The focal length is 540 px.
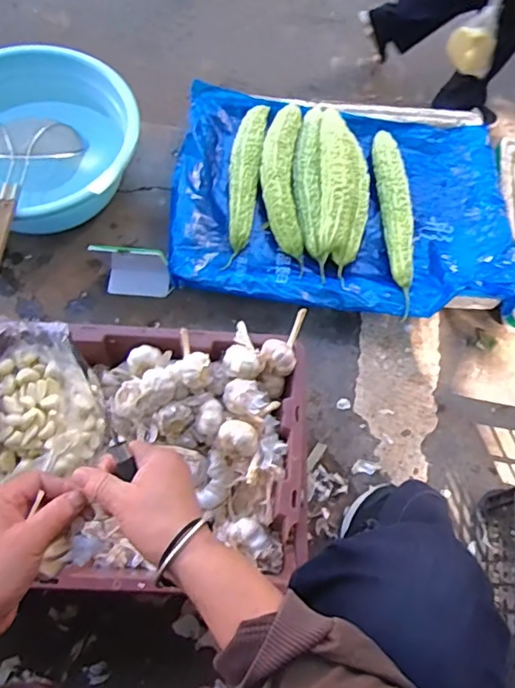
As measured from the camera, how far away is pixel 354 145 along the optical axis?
3.389ft

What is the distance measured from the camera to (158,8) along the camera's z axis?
2048 mm

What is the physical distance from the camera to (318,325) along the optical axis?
972 mm

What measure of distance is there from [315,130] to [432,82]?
126.6 cm

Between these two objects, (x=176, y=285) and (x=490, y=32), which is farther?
(x=490, y=32)

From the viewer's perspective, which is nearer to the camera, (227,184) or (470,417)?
(470,417)

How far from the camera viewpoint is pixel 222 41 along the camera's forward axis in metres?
2.069

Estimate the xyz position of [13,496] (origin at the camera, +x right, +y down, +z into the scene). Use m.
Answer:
(-0.181, 0.112, 0.398)

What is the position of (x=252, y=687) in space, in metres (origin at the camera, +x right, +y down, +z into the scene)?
(-0.003, 0.210, 0.331)

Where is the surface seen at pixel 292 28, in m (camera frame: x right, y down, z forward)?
(0.137, -1.224, 2.091)

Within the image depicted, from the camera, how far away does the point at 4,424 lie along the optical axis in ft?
2.413

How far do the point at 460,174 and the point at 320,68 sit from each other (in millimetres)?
1283

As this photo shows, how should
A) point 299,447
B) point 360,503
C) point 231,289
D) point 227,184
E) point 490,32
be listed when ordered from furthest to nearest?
point 490,32
point 227,184
point 231,289
point 360,503
point 299,447

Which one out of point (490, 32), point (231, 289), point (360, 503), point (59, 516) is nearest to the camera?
point (59, 516)

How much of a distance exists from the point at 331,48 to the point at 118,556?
203.4 centimetres

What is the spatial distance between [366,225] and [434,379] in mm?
312

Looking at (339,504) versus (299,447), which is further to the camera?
(339,504)

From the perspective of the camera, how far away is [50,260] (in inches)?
38.37

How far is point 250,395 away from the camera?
28.98 inches

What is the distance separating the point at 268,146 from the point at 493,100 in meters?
1.533

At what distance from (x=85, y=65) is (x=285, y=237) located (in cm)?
47.1

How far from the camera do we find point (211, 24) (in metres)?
2.076

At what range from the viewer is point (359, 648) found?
33.7cm
